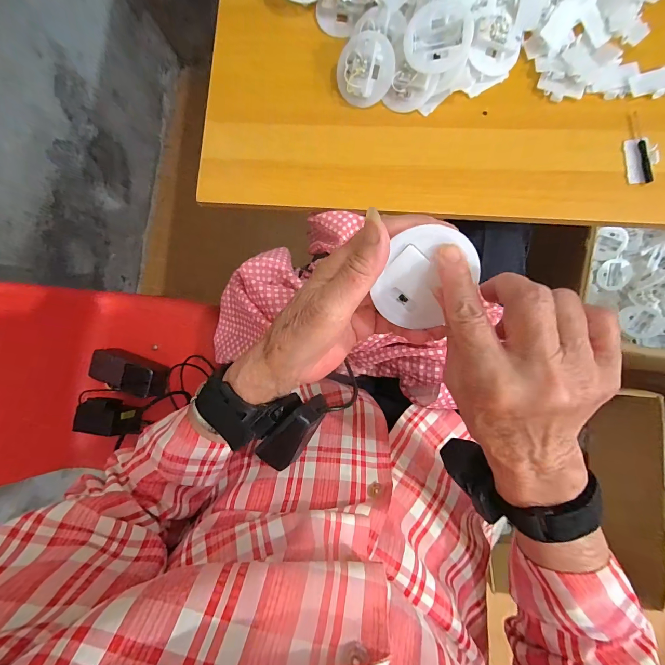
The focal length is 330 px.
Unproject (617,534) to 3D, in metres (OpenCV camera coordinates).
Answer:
(0.512, 0.363, 0.586)

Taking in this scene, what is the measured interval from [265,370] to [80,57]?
2.954ft

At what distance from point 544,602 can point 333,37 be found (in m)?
0.591

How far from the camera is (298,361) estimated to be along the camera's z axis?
0.204 m

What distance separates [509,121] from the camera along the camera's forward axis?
1.188 ft

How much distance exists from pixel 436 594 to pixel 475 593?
0.239 ft

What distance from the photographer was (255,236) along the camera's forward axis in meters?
0.959

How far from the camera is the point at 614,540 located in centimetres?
59.2

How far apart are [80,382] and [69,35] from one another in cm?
68.9

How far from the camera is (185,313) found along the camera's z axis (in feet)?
2.394

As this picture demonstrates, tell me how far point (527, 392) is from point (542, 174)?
31.4cm

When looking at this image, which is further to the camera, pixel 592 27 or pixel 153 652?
pixel 592 27

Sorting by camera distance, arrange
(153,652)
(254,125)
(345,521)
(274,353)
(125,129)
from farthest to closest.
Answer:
1. (125,129)
2. (254,125)
3. (345,521)
4. (274,353)
5. (153,652)

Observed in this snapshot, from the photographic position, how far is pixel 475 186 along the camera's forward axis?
14.68 inches

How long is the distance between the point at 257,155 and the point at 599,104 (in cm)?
38.0

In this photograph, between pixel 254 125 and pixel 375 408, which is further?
pixel 254 125

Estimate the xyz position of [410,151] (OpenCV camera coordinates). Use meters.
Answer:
(0.091, -0.213, 0.384)

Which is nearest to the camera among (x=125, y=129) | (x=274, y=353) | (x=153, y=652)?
(x=153, y=652)

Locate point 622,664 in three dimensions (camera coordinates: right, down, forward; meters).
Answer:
(0.185, 0.212, 0.208)

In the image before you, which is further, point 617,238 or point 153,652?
point 617,238

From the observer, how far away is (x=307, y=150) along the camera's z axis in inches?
15.51

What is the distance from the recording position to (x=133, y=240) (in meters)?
0.901

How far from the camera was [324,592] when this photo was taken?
17.2 centimetres
